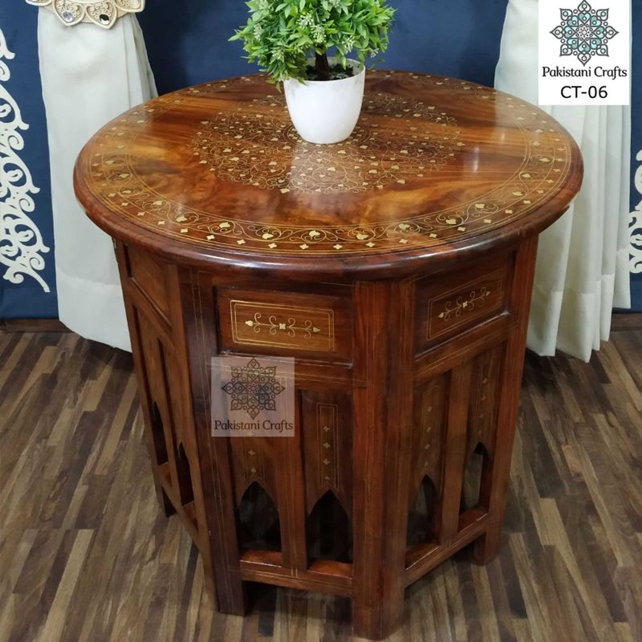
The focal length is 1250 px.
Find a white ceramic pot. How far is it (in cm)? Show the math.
Position in the image: (326, 106)
Edges: (293, 123), (365, 79)
Size in pixels = sqrt((365 - 293)**2 + (123 - 79)**2) = 84 px
True size ~ 10.5 cm
Distance = focal length * true size / size in pixels = 1250 * 10.5 / 84 = 156.2 cm
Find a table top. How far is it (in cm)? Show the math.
Position in the image: (329, 194)
Edges: (74, 182), (579, 171)
Size in pixels = sqrt((579 - 74)**2 + (182 - 171)**2) = 505 px
True size ~ 60.6 cm
Distance = focal length * true size / size in pixels = 1250 * 60.6 / 505 = 150.0 cm
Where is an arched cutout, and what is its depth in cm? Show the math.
Position in the image: (329, 531)
Edges: (326, 492), (331, 559)
Size in pixels = sqrt((331 - 326)**2 + (559 - 492)**2) = 67 px
True size ~ 9.8 cm
Distance = focal length * true size / size in pixels = 1250 * 9.8 / 67 = 182.8 cm
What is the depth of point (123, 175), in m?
1.51
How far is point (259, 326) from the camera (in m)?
1.42
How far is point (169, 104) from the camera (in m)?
1.74
